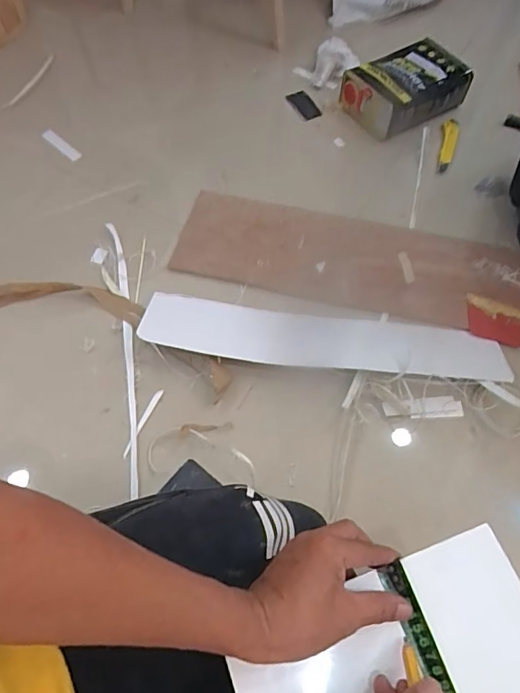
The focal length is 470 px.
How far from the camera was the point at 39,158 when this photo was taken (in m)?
1.066

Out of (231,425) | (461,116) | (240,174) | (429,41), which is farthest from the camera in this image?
(461,116)

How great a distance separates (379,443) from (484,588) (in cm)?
33.5

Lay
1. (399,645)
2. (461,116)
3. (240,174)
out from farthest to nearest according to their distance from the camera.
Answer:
(461,116)
(240,174)
(399,645)

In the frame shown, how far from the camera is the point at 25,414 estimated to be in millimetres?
774

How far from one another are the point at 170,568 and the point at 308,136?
3.452 ft

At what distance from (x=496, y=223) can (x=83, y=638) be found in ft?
3.130

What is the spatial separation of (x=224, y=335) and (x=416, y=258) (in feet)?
1.263

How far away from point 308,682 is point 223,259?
682mm

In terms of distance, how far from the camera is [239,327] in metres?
0.860

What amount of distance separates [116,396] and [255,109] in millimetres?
951

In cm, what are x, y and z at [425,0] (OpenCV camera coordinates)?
(44.2, -92.6, 126.9)

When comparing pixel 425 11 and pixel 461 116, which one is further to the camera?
pixel 461 116

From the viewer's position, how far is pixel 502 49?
1.458m

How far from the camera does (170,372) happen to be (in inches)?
31.06

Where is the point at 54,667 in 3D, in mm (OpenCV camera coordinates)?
(-150, 234, 346)

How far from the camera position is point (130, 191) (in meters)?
0.956

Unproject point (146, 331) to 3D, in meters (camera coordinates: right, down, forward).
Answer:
(-0.202, -0.026, 0.844)

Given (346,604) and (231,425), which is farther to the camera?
(231,425)

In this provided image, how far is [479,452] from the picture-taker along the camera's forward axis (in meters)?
0.729

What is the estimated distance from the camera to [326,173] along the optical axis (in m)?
1.119

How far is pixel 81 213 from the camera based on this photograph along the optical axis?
3.087 ft

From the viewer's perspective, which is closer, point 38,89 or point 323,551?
point 323,551
